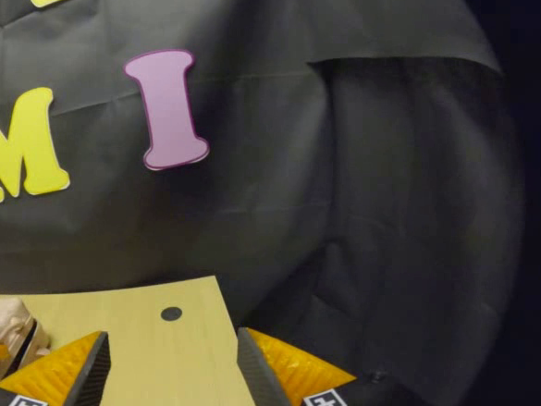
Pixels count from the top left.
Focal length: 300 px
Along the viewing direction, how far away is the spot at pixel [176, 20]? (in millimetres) 634 mm.
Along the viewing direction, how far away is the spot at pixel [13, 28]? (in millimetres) 481 mm.
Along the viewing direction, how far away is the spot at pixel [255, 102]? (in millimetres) 777 mm.
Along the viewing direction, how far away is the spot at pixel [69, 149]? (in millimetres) 640 mm.
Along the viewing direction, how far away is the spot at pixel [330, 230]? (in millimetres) 965 mm.
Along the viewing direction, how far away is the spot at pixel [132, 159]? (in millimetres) 697 mm.
